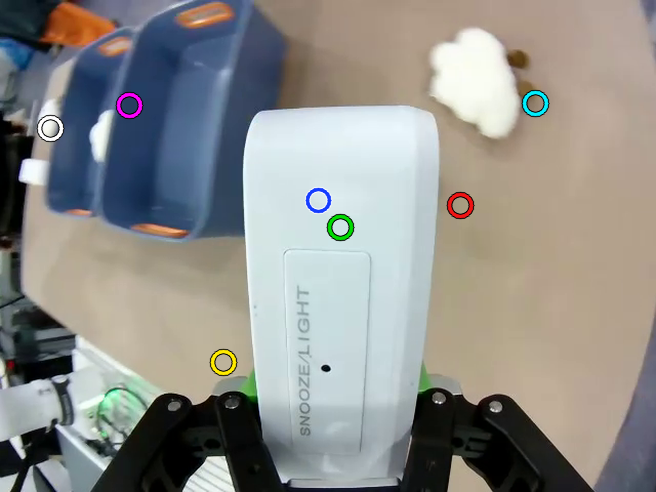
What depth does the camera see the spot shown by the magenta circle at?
Approximately 40.3 cm.
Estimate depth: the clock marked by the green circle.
The depth is 8.0 cm.
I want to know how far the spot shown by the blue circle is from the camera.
Roughly 7.9 cm from the viewpoint.
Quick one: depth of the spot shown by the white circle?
Maybe 60.8 cm.
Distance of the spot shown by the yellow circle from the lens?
It's 43.3 cm away.
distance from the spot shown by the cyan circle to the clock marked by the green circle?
About 31.5 cm.
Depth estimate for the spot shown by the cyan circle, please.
29.0 cm.
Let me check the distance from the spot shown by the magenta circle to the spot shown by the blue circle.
approx 45.1 cm
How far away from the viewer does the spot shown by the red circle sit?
Roughly 32.3 cm from the viewpoint.
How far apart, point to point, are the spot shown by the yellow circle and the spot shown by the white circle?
Straight line: 65.0 cm.
